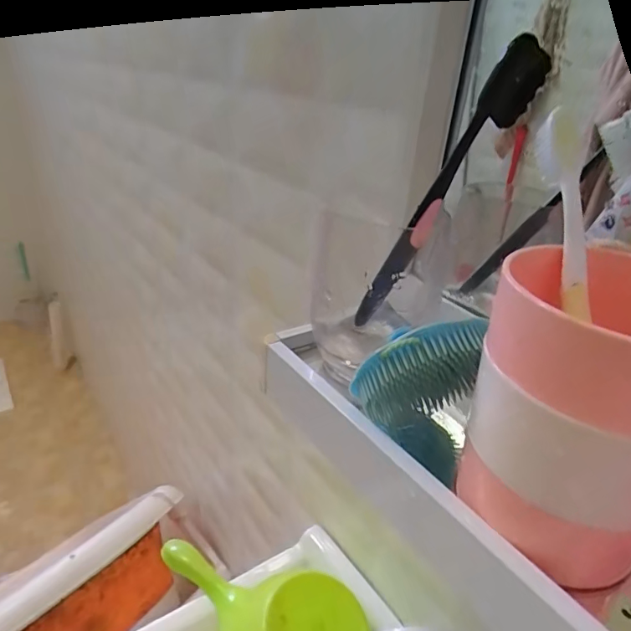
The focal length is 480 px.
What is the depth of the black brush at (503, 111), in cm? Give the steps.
Edges: (538, 41), (356, 327)
True size across the view ≈ 16.1 cm
Size in pixels = √((538 - 356)² + (327 - 41)²) = 339 px
Depth = focal length · true size / size in pixels = 480 · 16.1 / 339 = 22.8 cm
